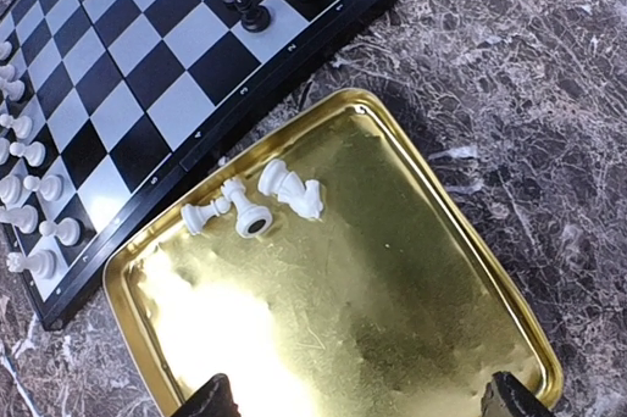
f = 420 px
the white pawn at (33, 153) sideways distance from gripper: 8 inches to the left
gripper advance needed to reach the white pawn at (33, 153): 5 inches
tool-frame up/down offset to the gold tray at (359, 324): 2 inches down
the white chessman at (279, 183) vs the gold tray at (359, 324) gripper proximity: the gold tray
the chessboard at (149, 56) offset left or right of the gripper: 5 inches to the left
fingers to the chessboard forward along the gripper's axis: 6 inches
